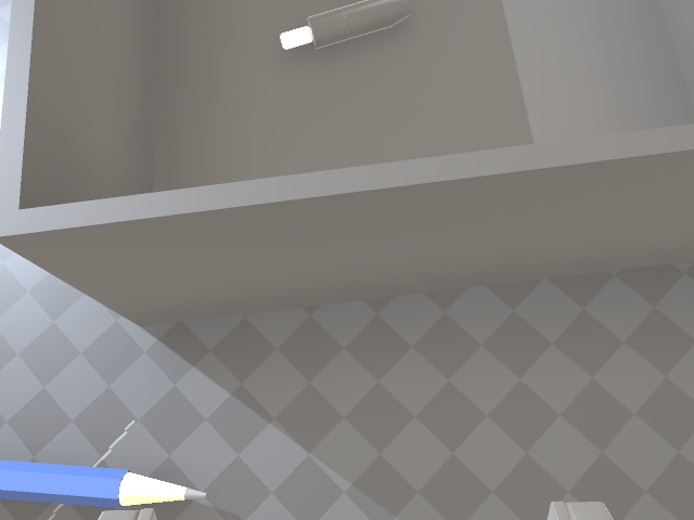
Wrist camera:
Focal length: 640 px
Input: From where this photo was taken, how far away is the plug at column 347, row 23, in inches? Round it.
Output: 9 inches
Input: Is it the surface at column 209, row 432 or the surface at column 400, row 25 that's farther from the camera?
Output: The surface at column 400, row 25
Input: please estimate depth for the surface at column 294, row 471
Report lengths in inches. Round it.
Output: 7 inches
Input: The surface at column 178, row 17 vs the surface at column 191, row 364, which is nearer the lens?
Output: The surface at column 191, row 364
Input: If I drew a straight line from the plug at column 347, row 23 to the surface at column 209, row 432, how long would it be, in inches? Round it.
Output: 6 inches
